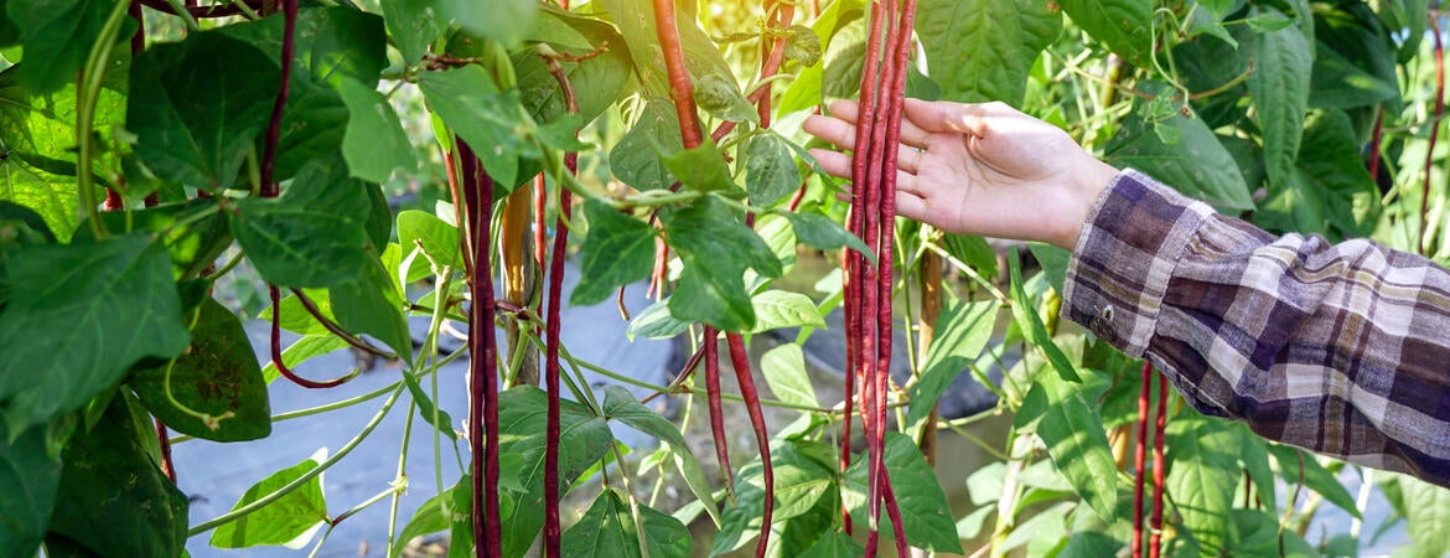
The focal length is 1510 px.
The broad green leaf @ (1280, 96) — real length?
0.116 m
What is the Euclidean distance between the shirt cuff @ (1128, 258) and the broad green leaf @ (1280, 96)?
0.192 m
What is the distance between the camera and the broad green leaf @ (1280, 96)?
0.983 m
